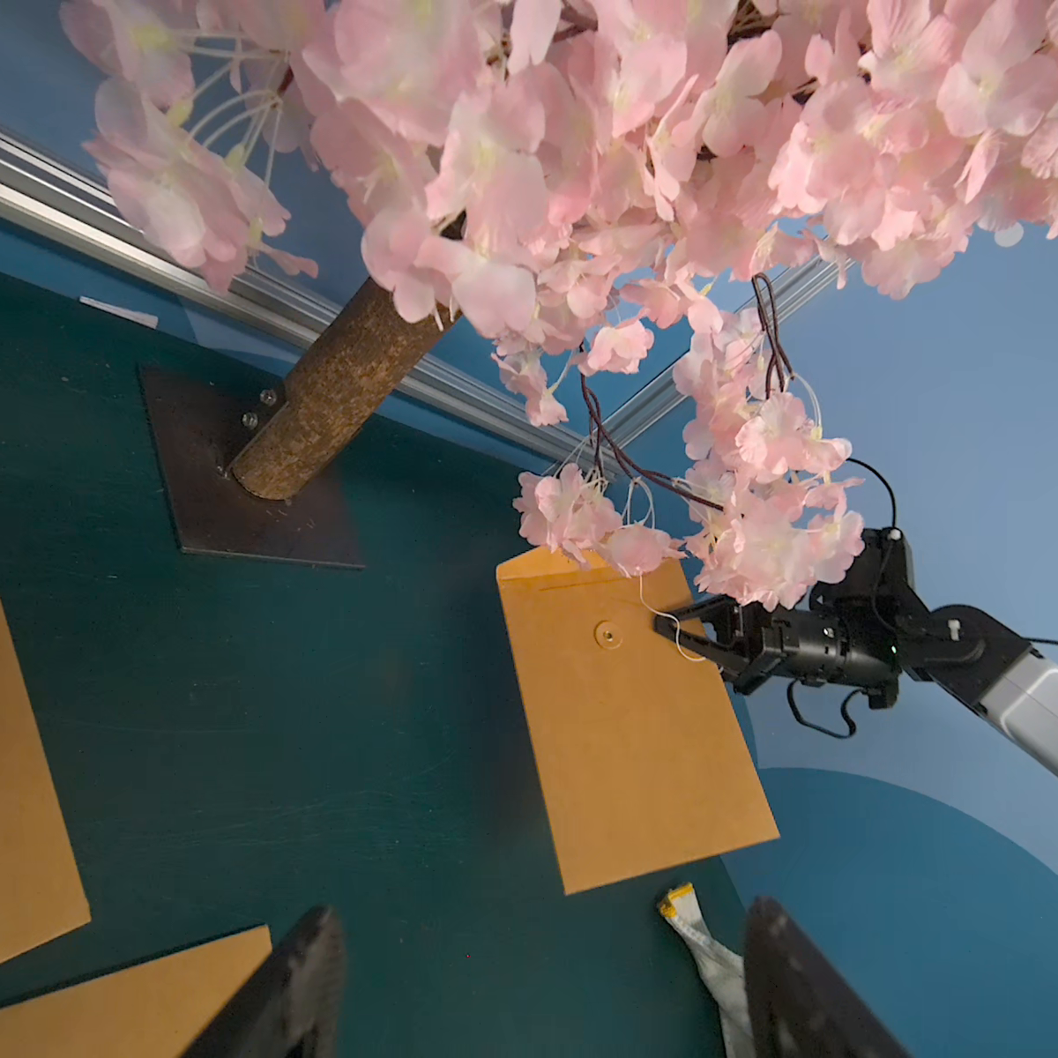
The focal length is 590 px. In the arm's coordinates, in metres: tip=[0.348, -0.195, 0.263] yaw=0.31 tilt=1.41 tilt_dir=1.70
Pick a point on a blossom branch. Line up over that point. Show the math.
Blossom branch: pixel (764, 514)
Spot straight below the gripper: below the picture
Error right in the picture ≈ 0.130 m
Error up in the picture ≈ 0.205 m
Picture right, in the arm's axes = (cos(yaw), sin(yaw)) = (cos(0.31), sin(0.31)) = (0.952, 0.305)
Picture up, in the arm's axes = (-sin(yaw), cos(yaw)) = (-0.305, 0.952)
Move = error right × picture right + error up × picture up = 0.130 × (0.952, 0.305) + 0.205 × (-0.305, 0.952) = (0.061, 0.235) m
New position = tip + move = (0.348, -0.195) + (0.061, 0.235) = (0.409, 0.040) m
Length of the move = √(0.061² + 0.235²) = 0.243 m
Already lined up (within 0.02 m)? 0.243 ≥ 0.02, so no
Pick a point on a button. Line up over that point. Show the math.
Button: pixel (607, 633)
Spot straight below the gripper: below the picture
Error right in the picture ≈ 0.226 m
Error up in the picture ≈ 0.306 m
Picture right, in the arm's axes = (cos(yaw), sin(yaw)) = (cos(0.31), sin(0.31)) = (0.952, 0.305)
Picture up, in the arm's axes = (-sin(yaw), cos(yaw)) = (-0.305, 0.952)
Move = error right × picture right + error up × picture up = 0.226 × (0.952, 0.305) + 0.306 × (-0.305, 0.952) = (0.122, 0.360) m
New position = tip + move = (0.348, -0.195) + (0.122, 0.360) = (0.470, 0.165) m
Length of the move = √(0.122² + 0.360²) = 0.380 m
Already lined up (within 0.02 m)? 0.380 ≥ 0.02, so no
